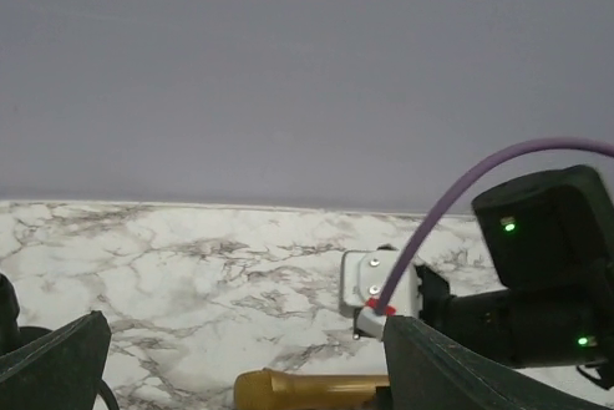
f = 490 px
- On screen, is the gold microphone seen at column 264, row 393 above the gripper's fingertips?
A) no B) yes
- A
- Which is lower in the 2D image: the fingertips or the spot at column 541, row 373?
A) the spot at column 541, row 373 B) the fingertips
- A
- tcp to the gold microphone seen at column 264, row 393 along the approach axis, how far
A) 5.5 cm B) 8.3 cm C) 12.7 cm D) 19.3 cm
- C
